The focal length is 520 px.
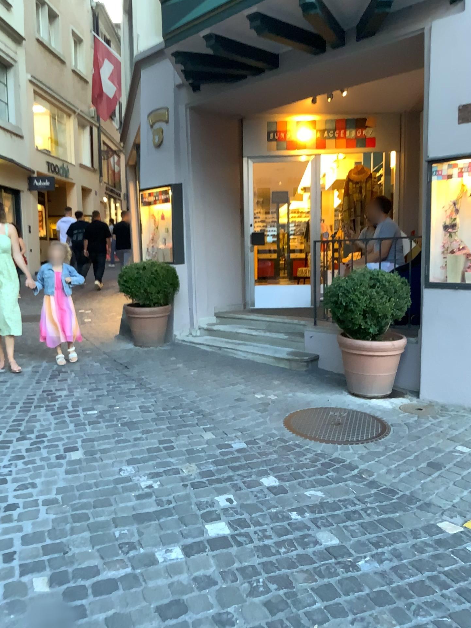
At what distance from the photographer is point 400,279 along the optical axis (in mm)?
4229

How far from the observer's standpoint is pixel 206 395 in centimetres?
431

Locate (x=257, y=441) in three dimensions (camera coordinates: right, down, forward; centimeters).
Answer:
(14, 81, 334)

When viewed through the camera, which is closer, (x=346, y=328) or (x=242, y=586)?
(x=242, y=586)

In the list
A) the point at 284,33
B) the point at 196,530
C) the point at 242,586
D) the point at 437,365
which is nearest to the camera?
the point at 242,586

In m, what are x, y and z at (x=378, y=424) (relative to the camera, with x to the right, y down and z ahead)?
(0.99, 0.77, 3.66)

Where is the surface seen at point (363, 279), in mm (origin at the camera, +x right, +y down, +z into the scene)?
(1005, -272, 4128)

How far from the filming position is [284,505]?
2.54 m

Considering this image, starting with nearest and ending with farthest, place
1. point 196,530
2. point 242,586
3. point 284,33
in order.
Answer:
point 242,586 < point 196,530 < point 284,33

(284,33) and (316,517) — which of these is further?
(284,33)

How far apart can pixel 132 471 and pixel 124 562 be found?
82 centimetres

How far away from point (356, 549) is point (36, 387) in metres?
3.13

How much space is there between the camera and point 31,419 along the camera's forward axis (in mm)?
3672

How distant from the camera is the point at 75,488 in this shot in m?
2.69

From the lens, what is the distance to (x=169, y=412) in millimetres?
3874

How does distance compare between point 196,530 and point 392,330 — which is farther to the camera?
point 392,330

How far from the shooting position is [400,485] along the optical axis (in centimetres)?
277

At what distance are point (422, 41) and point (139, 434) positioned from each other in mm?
3680

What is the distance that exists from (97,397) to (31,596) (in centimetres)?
234

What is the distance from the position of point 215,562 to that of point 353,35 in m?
4.22

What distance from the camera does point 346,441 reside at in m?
3.37

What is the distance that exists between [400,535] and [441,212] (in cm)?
270

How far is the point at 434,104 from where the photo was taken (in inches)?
157
